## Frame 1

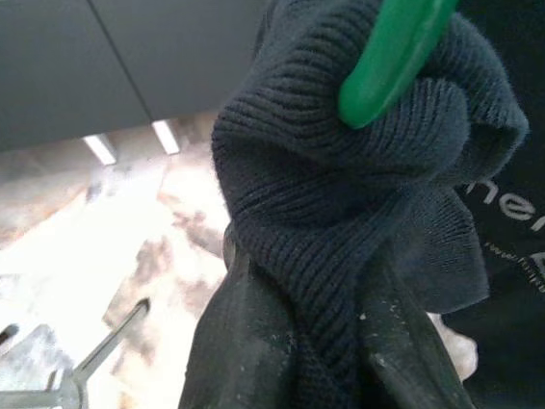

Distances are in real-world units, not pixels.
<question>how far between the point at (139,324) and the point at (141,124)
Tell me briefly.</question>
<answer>452 mm</answer>
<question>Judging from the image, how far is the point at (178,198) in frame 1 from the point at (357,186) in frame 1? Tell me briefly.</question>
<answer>Around 979 mm.</answer>
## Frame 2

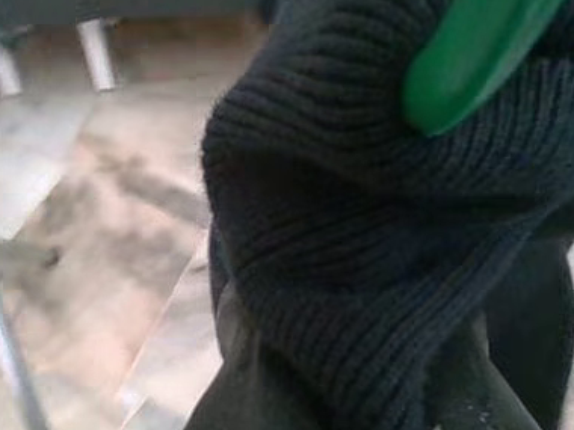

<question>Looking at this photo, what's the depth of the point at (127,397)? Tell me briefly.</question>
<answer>Around 835 mm.</answer>
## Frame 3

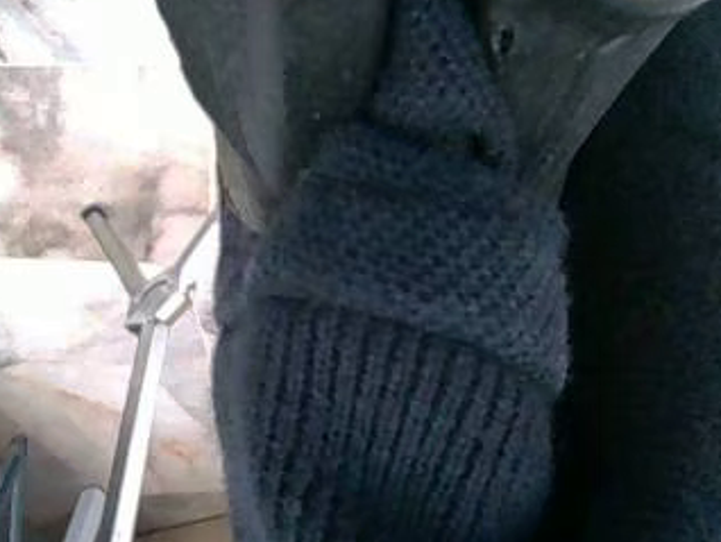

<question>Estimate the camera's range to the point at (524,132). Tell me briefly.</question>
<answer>65 mm, roughly.</answer>
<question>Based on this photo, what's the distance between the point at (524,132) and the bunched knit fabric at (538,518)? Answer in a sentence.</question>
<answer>That's roughly 28 mm.</answer>
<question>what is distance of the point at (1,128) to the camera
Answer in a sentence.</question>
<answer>It's about 1139 mm away.</answer>
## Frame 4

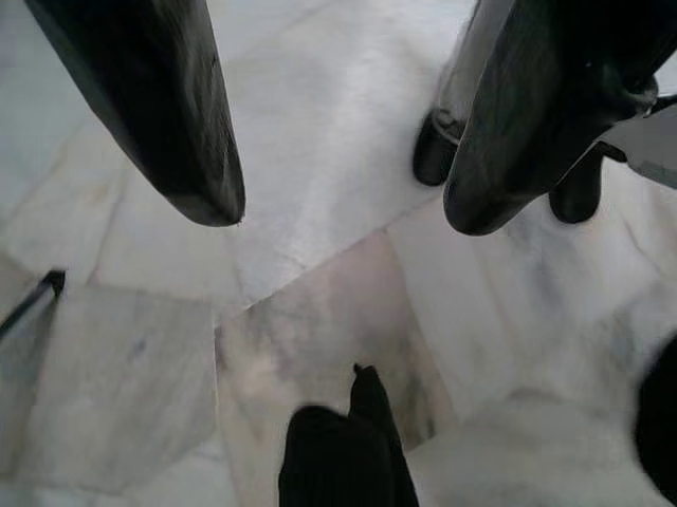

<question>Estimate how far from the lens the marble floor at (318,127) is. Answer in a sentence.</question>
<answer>It's 599 mm away.</answer>
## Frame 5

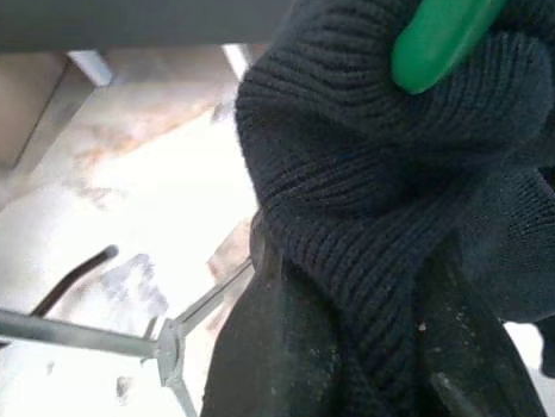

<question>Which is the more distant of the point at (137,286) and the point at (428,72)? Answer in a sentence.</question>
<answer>That would be the point at (137,286).</answer>
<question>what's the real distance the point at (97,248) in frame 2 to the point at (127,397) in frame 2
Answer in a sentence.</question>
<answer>They're about 285 mm apart.</answer>
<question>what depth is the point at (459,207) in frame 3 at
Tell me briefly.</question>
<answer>60 mm or so.</answer>
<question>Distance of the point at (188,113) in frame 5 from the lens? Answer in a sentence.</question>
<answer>It's 1106 mm away.</answer>
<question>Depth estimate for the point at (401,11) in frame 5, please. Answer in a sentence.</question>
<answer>The depth is 58 mm.</answer>
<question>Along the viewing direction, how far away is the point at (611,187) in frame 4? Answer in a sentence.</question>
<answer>It's roughly 605 mm from the lens.</answer>
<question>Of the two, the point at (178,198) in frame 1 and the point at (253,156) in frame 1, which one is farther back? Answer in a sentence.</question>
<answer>The more distant is the point at (178,198) in frame 1.</answer>
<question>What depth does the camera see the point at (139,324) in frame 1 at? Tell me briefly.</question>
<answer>Maybe 841 mm.</answer>
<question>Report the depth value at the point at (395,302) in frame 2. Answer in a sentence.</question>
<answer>It's 60 mm away.</answer>
